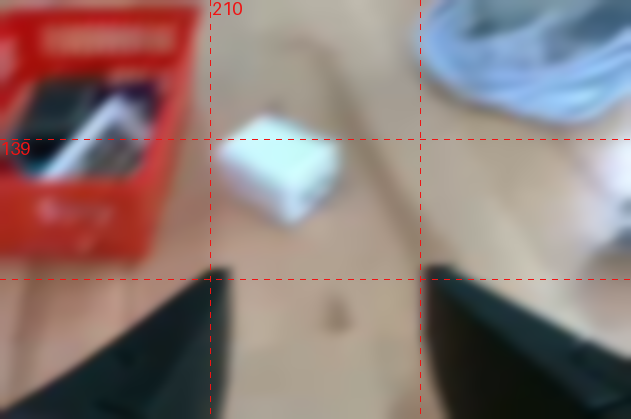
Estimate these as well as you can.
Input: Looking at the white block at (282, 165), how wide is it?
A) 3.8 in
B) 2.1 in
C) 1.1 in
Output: B) 2.1 in
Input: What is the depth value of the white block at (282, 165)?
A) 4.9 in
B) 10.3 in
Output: B) 10.3 in
